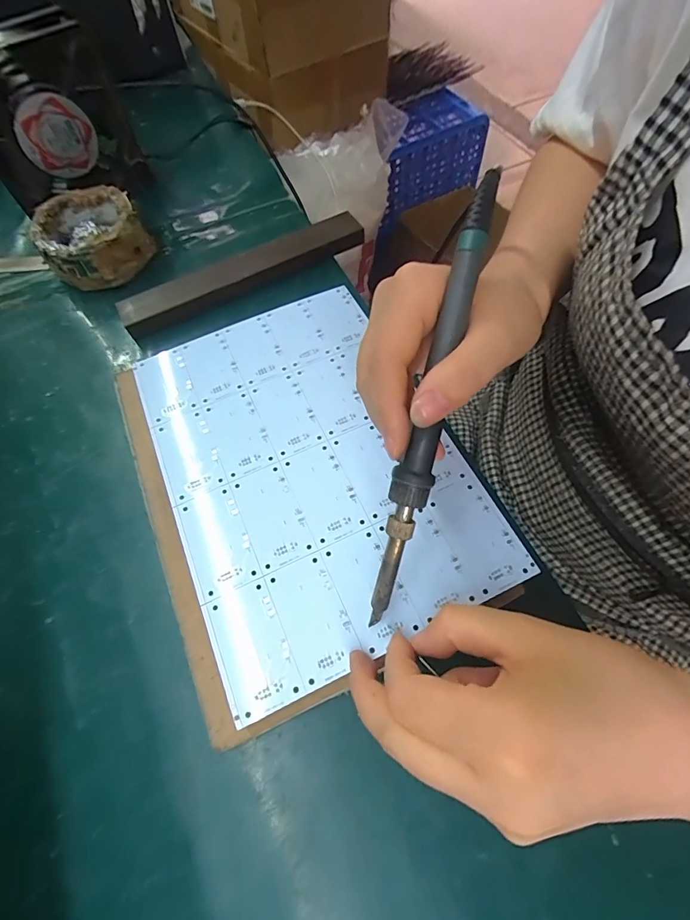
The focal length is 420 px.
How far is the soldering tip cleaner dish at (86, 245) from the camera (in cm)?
35.8
